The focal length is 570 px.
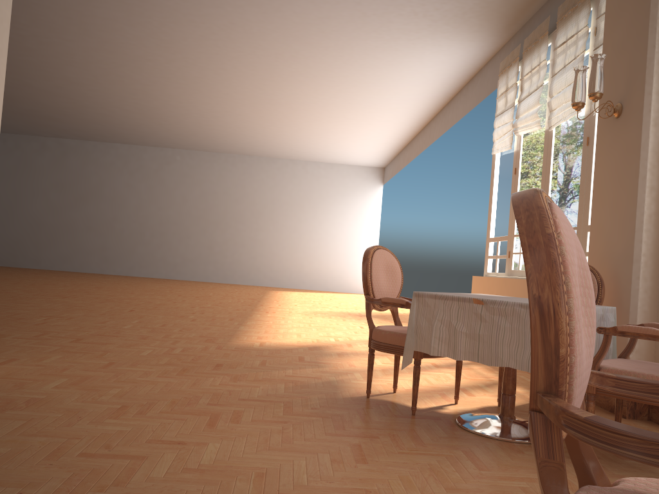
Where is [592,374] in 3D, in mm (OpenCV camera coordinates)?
(496, 227, 1078)

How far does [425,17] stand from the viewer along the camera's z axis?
7.20 meters

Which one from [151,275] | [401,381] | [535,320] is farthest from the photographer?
[151,275]

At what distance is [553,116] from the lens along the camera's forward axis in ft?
19.0

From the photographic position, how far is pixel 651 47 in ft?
11.5

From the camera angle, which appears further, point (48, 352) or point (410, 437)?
point (48, 352)

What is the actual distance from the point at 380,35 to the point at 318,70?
5.99 feet

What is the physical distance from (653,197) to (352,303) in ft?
30.3

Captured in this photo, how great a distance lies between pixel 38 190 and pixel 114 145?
263 centimetres

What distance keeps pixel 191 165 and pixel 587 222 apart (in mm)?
14302

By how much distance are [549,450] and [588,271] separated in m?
0.35

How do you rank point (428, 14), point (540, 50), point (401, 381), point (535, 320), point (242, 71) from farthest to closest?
point (242, 71) → point (428, 14) → point (540, 50) → point (401, 381) → point (535, 320)

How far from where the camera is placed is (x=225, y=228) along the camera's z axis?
57.6 feet

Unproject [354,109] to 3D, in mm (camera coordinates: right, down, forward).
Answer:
(505, -2942, 11631)

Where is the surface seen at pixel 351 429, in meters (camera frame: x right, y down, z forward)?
(0.11, 0.84, 2.74)

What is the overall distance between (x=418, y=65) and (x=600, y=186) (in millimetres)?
5576

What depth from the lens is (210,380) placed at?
11.7 ft

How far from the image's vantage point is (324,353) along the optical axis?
5056mm

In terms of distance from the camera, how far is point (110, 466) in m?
2.03

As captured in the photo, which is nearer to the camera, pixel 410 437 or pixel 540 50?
pixel 410 437

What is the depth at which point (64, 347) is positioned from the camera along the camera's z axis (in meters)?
4.32

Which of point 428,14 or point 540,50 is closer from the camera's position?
point 540,50

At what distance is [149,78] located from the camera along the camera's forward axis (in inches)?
418
